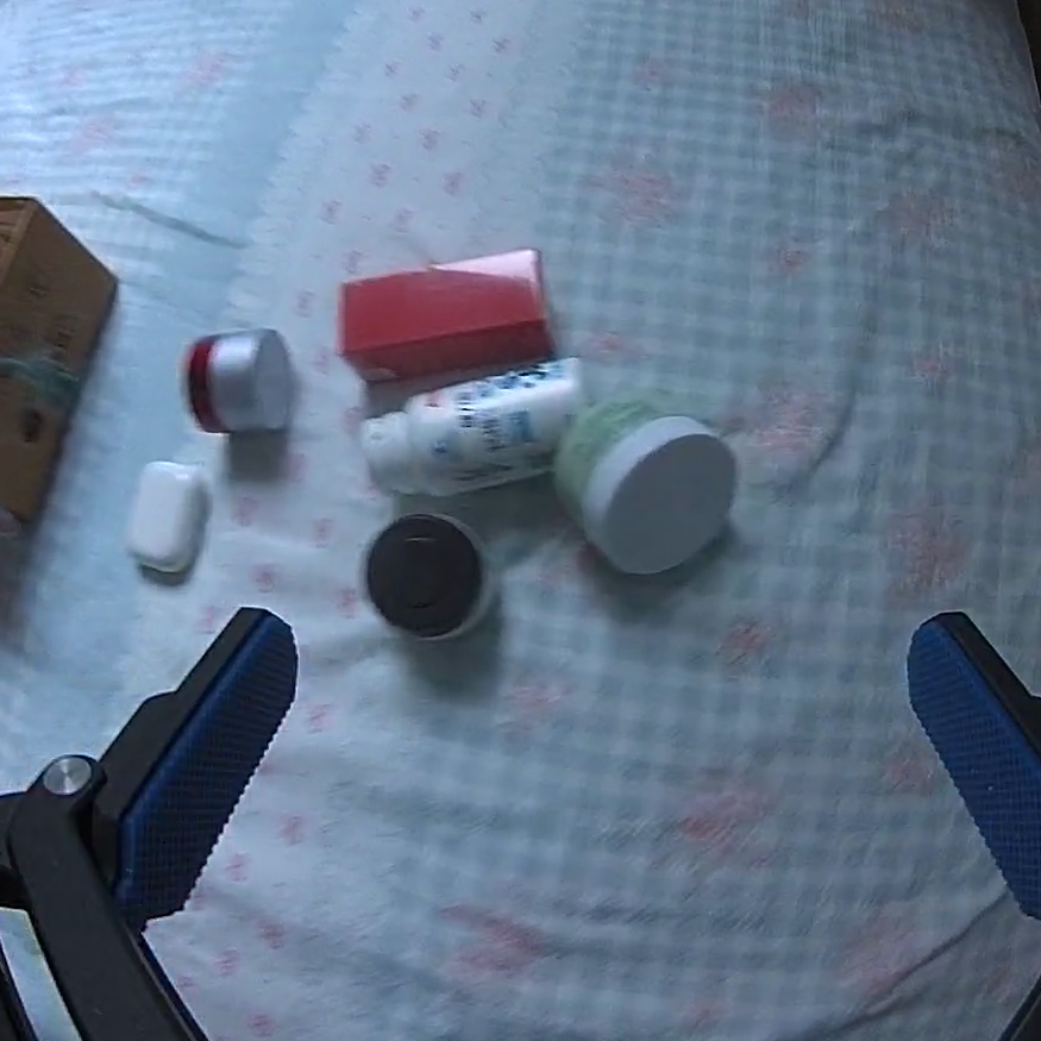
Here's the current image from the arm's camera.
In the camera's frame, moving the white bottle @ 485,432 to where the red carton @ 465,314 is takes 14 millimeters left, 53 millimeters up and 26 millimeters forward.
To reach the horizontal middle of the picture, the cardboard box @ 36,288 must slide right.
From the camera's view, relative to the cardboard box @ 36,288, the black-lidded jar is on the right.
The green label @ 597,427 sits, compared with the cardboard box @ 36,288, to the right in the photo.
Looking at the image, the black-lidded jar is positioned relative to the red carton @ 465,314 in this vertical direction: down.
